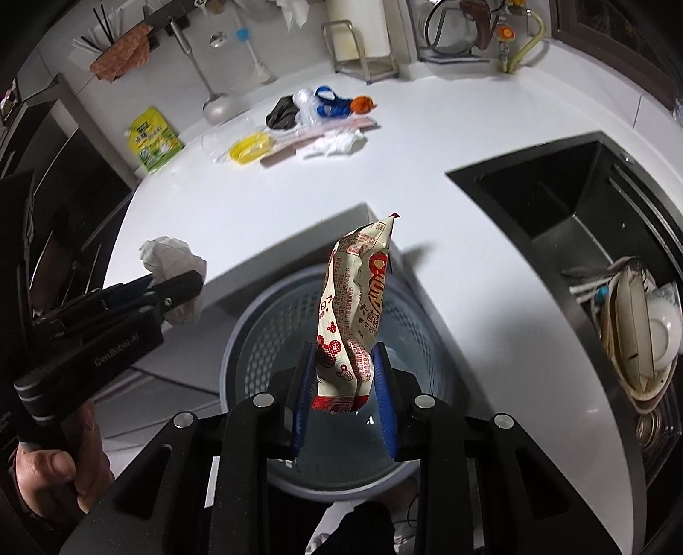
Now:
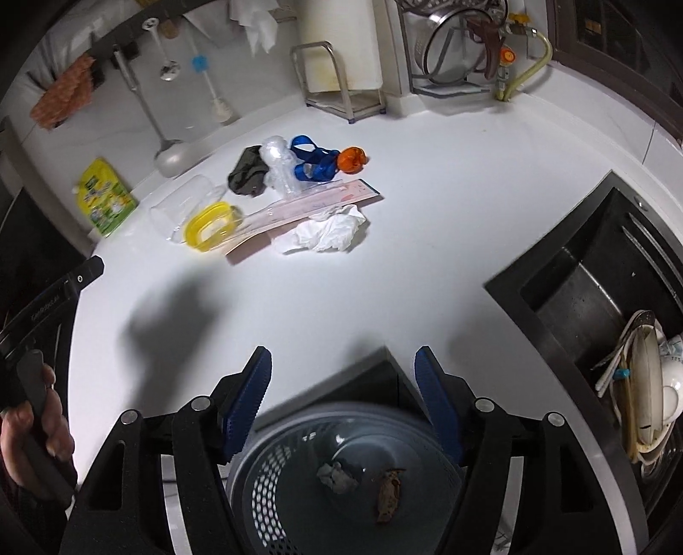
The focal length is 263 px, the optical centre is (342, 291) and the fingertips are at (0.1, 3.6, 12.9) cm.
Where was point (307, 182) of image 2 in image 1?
[327, 118]
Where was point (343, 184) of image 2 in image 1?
[353, 119]
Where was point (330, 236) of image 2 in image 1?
[337, 145]
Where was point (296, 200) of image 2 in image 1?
[317, 127]
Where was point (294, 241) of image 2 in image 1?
[312, 149]
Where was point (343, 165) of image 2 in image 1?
[354, 107]
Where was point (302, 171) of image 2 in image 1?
[323, 110]
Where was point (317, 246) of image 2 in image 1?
[327, 151]
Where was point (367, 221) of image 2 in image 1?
[365, 138]
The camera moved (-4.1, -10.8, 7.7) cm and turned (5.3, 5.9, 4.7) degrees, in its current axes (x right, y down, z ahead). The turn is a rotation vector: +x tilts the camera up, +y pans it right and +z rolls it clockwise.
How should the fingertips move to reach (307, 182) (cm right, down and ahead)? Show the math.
Match in image 1: (327, 118)
Lens distortion: too large to triangulate
Estimated depth ≈ 29.5 cm
Right of the camera ≈ -4.2 cm
Down from the camera ≈ -13.1 cm
Offset = (right, down, depth) - fingertips = (-4.2, -13.1, 29.5) - (0.1, 3.6, 12.9) = (-4.3, -16.7, 16.6) cm
Is that point where the fingertips would close? no
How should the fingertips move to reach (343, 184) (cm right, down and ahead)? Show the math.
Match in image 1: (353, 119)
Lens distortion: too large to triangulate
Estimated depth ≈ 29.1 cm
Right of the camera ≈ 0.1 cm
Down from the camera ≈ -12.6 cm
Offset = (right, down, depth) - fingertips = (0.1, -12.6, 29.1) - (0.1, 3.6, 12.9) = (0.0, -16.2, 16.2) cm
Is that point where the fingertips would close? no
